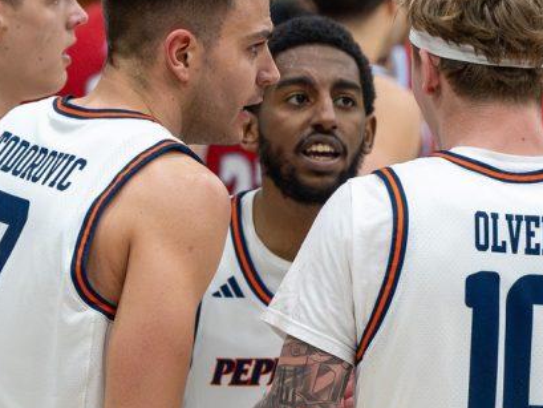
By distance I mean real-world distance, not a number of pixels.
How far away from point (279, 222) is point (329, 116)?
25cm

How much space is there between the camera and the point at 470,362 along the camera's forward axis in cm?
479

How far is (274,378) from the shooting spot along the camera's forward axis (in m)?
5.08

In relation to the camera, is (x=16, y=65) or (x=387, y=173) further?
(x=16, y=65)

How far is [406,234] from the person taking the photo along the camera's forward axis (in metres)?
4.77

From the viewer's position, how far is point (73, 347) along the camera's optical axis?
16.2 feet

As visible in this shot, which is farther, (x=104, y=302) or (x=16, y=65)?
(x=16, y=65)

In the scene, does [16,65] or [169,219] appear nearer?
[169,219]

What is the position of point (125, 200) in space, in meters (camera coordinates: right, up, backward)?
(-0.21, 0.01, -4.89)

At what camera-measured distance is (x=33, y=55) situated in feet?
19.6

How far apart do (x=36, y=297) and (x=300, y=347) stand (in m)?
0.39

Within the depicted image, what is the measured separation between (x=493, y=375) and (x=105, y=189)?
24.7 inches

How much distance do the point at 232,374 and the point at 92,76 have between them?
211 centimetres

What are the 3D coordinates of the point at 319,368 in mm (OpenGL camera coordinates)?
(70, -240, -4915)

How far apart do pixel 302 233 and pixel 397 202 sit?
1.34 meters

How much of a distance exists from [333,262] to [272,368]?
117cm

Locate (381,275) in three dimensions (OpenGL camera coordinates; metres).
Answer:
(0.16, -0.10, -4.79)

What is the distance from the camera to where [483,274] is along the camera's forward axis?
15.7 ft

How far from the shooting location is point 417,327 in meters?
4.78

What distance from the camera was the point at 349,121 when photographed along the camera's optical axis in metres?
6.31

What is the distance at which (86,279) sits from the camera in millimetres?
4901
